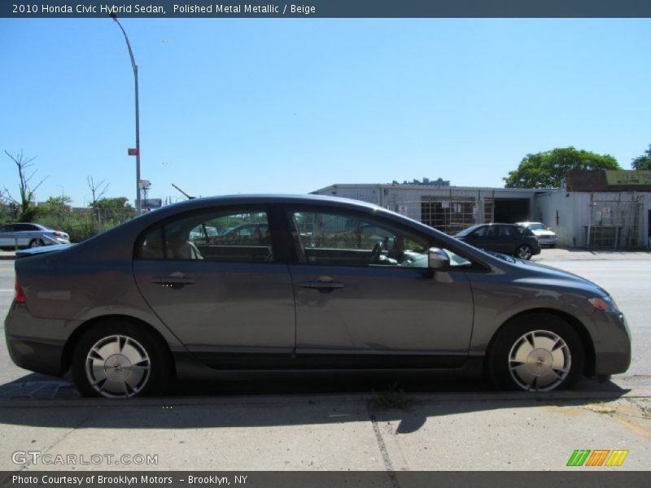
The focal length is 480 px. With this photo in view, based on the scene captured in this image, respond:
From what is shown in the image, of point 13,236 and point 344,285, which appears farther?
point 13,236

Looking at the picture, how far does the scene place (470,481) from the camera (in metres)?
2.49

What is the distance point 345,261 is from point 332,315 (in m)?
0.44

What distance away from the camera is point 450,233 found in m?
26.1

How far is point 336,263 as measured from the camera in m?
3.67

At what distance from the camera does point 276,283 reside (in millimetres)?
3559

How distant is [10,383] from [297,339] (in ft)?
9.35

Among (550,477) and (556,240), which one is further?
(556,240)

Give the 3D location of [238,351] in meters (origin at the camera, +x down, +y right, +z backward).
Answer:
(0.81, -0.65, -3.60)

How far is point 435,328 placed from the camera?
3605 millimetres

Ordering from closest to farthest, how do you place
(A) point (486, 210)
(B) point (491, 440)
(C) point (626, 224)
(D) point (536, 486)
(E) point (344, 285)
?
(D) point (536, 486) → (B) point (491, 440) → (E) point (344, 285) → (C) point (626, 224) → (A) point (486, 210)

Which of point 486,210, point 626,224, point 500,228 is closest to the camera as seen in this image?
point 500,228

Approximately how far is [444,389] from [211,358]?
1.96 metres

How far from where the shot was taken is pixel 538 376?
147 inches

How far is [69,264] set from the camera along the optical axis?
11.9 feet

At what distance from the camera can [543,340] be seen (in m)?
3.68

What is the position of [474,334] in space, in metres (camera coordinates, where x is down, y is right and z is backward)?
(0.69, 1.13, -3.63)

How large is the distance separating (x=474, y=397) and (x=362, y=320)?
994 mm

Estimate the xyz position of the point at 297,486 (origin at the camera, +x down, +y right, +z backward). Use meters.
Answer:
(1.24, -0.14, -2.45)

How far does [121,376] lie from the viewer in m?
3.62

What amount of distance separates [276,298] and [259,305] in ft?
0.43

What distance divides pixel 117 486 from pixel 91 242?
192 centimetres
